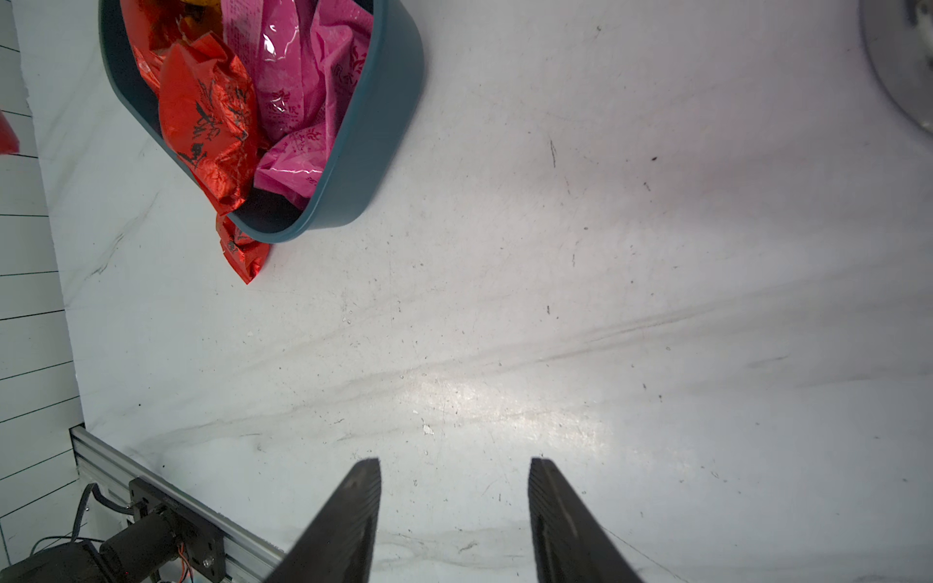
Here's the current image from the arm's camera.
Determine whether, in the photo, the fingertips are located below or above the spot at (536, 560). above
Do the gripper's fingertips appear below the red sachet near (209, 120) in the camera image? yes
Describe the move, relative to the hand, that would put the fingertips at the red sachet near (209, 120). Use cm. 14.3cm left, then 8.6cm up, then 14.3cm forward
